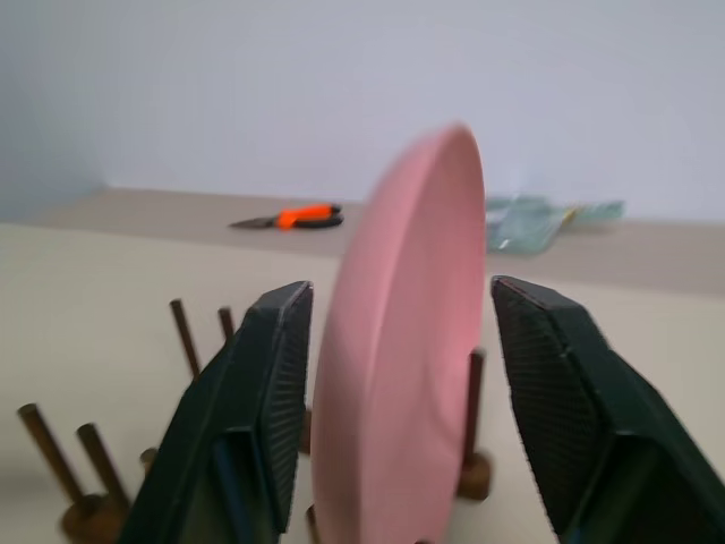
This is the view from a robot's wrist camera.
Let me know the depth of the point at (357, 244).
Answer:
9.8 centimeters
Give the depth of the point at (460, 461) relative to the camera.
Answer:
22.3 centimeters
is the point at (289, 317) closer than 4 centimeters to the camera
True or false?
Answer:
false
How much deeper does the point at (87, 513) sit in the image than the point at (242, 373)?
Answer:
15.2 centimeters
Okay, the point at (306, 307) versus the point at (210, 415): which one's closer to the camera?
Answer:
the point at (210, 415)
Q: distance between the point at (87, 513) and the point at (357, 244)?
Answer:
21.9 centimeters
